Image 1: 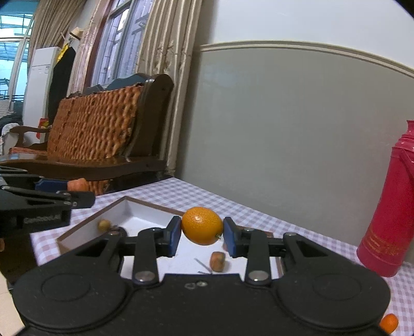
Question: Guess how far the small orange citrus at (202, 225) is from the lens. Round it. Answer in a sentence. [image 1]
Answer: The range from the camera to the small orange citrus at (202, 225) is 14 cm.

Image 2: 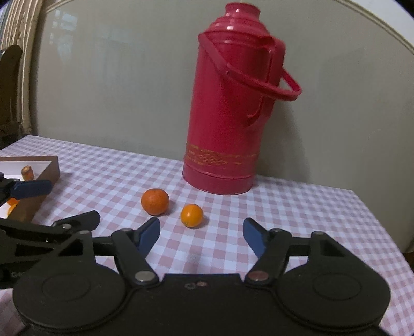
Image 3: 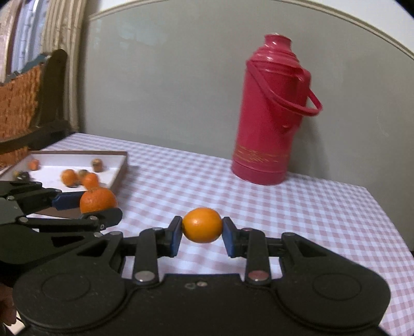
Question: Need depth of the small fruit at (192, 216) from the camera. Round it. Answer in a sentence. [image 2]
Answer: By my estimate, the small fruit at (192, 216) is 26 cm from the camera.

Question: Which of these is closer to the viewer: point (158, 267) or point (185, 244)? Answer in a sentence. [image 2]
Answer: Between point (158, 267) and point (185, 244), the one that comes first in depth is point (158, 267).

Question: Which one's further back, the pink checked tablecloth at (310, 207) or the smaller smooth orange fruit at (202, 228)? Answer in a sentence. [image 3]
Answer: Ranking the pink checked tablecloth at (310, 207) and the smaller smooth orange fruit at (202, 228) by depth, the farther comes out as the pink checked tablecloth.

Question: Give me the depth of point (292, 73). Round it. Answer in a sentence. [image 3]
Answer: Measured from the camera, point (292, 73) is 34 cm away.

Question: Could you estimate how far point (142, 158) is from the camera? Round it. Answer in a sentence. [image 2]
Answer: Point (142, 158) appears at a camera distance of 46 cm.

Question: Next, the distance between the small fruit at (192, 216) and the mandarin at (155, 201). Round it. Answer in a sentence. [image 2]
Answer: Between the small fruit at (192, 216) and the mandarin at (155, 201), the distance is 6 cm.

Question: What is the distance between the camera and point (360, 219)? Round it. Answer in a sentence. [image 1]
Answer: The z-distance from the camera to point (360, 219) is 41 cm.

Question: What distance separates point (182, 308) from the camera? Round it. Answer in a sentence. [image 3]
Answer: The distance from the camera to point (182, 308) is 4 cm.

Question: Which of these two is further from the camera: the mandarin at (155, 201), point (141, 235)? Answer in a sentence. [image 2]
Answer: Comparing how far the mandarin at (155, 201) and point (141, 235) are from the camera, the farther is the mandarin at (155, 201).

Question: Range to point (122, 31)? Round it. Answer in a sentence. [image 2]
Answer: In camera coordinates, point (122, 31) has a depth of 39 cm.

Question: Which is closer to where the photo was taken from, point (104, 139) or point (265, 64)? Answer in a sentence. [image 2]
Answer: For point (104, 139) versus point (265, 64), closer to the camera is point (265, 64).

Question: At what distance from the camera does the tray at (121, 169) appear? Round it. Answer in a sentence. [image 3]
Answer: By my estimate, the tray at (121, 169) is 40 cm from the camera.

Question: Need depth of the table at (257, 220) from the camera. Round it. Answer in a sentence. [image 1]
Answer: Relative to the camera, the table at (257, 220) sits at a depth of 51 cm.

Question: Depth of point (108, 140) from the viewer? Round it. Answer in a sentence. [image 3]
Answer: Measured from the camera, point (108, 140) is 65 cm away.

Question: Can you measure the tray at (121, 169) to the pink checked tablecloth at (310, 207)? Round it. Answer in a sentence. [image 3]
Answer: The tray at (121, 169) and the pink checked tablecloth at (310, 207) sit about 43 cm from each other.

